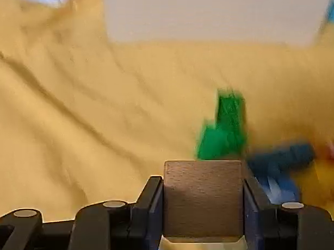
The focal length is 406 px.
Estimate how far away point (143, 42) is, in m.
0.43
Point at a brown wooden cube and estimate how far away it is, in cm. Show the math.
Pixel: (202, 201)
Edge pixels: (205, 161), (205, 242)
Span in pixels = 242 - 161 = 81 px
Real span ~ 3.0 cm
Distance = focal length * real span / span in pixels = 406 * 3.0 / 81 = 15.0 cm
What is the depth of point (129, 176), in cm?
30.0
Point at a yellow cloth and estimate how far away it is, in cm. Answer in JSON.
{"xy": [13, 101], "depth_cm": 33.3}
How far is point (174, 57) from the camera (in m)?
0.42
